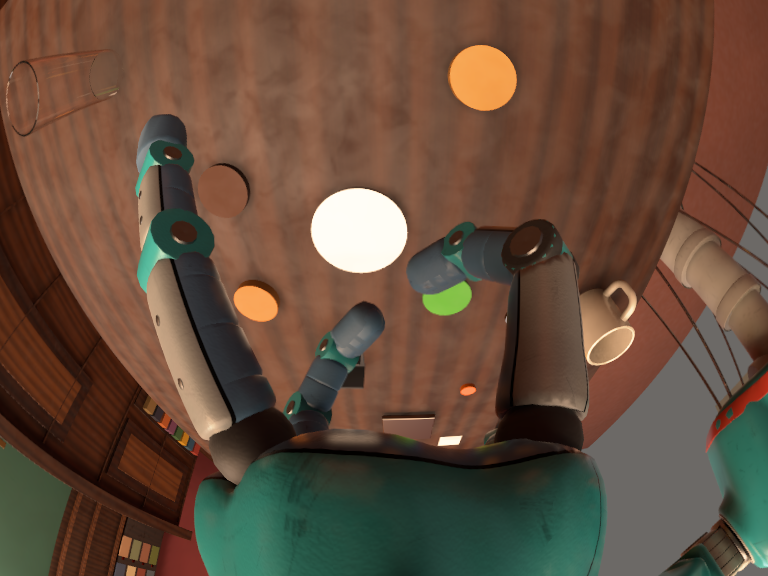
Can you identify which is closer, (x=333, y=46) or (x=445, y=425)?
(x=333, y=46)

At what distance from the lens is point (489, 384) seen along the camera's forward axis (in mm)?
507

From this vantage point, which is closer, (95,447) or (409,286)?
(409,286)

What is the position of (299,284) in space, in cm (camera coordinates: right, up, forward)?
(-10.2, 0.4, 37.2)

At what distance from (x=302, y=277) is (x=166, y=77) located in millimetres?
277

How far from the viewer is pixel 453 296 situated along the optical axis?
37.5 centimetres

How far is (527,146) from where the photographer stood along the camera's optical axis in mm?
262

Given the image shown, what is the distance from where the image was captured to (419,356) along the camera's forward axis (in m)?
0.455

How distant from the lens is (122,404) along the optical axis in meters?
1.285

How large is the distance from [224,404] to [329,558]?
0.094 ft

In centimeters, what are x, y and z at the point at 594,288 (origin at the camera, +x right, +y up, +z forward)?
(29.0, -0.1, 36.7)

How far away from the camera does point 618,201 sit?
0.289 m

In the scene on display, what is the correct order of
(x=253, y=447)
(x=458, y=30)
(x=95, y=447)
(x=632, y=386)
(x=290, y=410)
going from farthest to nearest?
1. (x=632, y=386)
2. (x=95, y=447)
3. (x=458, y=30)
4. (x=290, y=410)
5. (x=253, y=447)

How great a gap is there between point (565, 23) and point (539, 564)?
0.346 m

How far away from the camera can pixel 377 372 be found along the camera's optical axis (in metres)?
0.481

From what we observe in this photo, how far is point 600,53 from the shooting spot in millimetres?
191

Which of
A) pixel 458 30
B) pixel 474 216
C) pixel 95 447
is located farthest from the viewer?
pixel 95 447

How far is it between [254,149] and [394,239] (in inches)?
6.71

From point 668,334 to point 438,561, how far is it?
2.646m

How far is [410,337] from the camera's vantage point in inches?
16.89

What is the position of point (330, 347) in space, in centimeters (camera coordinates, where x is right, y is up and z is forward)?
(-2.1, -2.3, 11.8)

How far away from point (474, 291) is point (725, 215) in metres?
2.025

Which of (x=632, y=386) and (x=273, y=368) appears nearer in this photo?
(x=273, y=368)
